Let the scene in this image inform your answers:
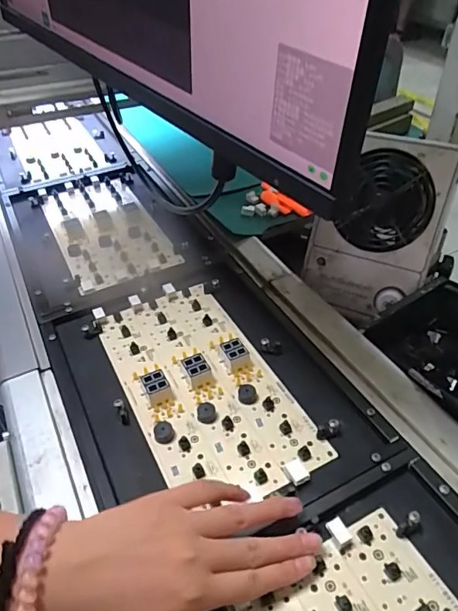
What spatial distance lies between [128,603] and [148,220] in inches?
19.56

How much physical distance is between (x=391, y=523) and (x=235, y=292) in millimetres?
285

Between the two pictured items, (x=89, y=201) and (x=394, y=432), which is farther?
(x=89, y=201)

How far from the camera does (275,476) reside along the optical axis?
0.371 meters

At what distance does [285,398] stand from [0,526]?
0.243 metres

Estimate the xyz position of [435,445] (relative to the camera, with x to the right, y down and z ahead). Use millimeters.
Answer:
(164, 111, 373)

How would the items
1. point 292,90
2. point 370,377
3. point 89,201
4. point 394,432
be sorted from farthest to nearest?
point 89,201 → point 370,377 → point 394,432 → point 292,90

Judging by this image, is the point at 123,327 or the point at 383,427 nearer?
the point at 383,427

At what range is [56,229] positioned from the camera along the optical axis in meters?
0.666

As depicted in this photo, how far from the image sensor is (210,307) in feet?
1.722

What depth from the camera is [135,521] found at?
11.02 inches

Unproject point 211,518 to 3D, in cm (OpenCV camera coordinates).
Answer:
(-1.1, 13.3, 29.4)

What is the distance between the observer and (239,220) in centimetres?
65.8

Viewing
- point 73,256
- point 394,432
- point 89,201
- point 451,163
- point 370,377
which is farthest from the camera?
point 89,201

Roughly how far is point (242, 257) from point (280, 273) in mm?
60

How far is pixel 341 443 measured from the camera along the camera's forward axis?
0.390 metres

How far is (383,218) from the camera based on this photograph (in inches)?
21.64

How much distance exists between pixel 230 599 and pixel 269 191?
1.743 ft

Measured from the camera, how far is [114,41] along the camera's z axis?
50.9cm

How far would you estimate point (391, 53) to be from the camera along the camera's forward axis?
828 mm

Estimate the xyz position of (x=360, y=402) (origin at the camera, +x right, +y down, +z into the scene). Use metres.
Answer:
(0.115, 0.085, 0.415)

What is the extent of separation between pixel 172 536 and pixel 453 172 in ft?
1.448

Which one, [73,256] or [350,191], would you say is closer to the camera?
[350,191]
